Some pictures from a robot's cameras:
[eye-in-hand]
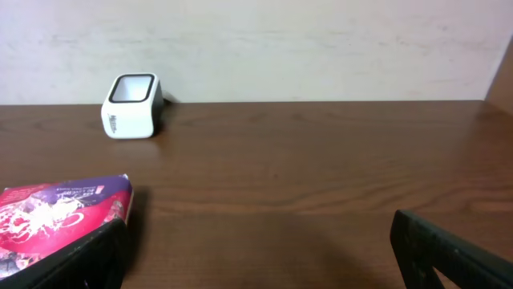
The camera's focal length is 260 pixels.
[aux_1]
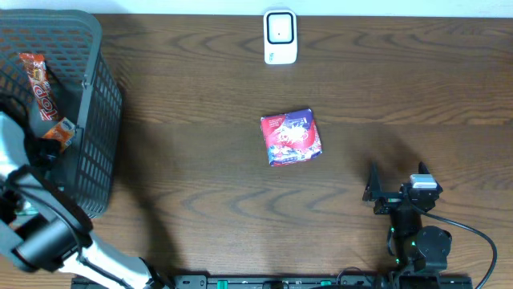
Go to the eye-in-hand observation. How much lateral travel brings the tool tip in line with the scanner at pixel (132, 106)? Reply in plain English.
Taken left-right from the claw, the scanner at pixel (132, 106) is located 0.208 metres to the left.
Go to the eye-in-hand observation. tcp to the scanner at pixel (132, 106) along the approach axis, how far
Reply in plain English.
For the fingertips to be even with the scanner at pixel (132, 106), the arm must advance 0.352 metres.
